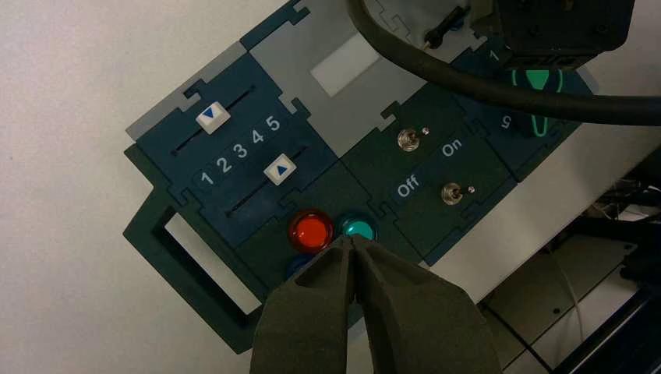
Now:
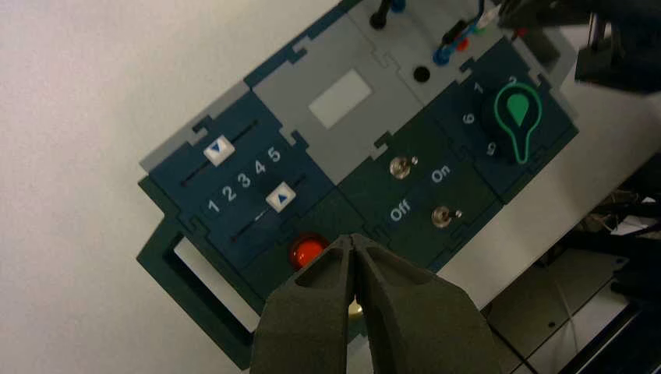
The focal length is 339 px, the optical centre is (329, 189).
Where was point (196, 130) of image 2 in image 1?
[187, 95]
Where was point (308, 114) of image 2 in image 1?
[310, 80]
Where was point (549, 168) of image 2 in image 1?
[562, 148]
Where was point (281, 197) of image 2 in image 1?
[281, 169]
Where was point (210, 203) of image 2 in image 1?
[203, 175]
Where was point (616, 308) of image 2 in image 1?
[625, 294]
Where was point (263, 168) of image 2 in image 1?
[260, 138]
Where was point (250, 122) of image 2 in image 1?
[247, 88]
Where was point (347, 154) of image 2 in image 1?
[352, 125]
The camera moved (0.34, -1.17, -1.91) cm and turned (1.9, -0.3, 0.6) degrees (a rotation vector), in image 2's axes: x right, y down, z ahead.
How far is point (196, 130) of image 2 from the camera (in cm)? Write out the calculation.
In image 1: (187, 95)
Lens distortion: small
With the camera's turn undone = (187, 95) rotated by (-1.9, 0.3, -0.6) degrees = (189, 109)
Disparity in y = 109 - 130 = -21 px
Pixels from centre = 109 - 189 = -80 px
Depth = (focal length · move down - pixels from centre · move ahead) / disparity = (339 · (-1.17) - (-80) · (-1.91)) / (-21) = (-396.63 - 152.8) / (-21) = -549.43 / (-21) = 26.2 cm
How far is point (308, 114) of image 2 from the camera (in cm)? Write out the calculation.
In image 1: (310, 80)
Lens distortion: small
With the camera's turn undone = (310, 80) rotated by (-1.9, 0.3, -0.6) degrees = (311, 92)
Disparity in y = 92 - 114 = -22 px
Pixels from centre = 92 - 189 = -97 px
Depth = (focal length · move down - pixels from centre · move ahead) / disparity = (339 · (-1.17) - (-97) · (-1.91)) / (-22) = (-396.63 - 185.27) / (-22) = -581.9 / (-22) = 26.4 cm
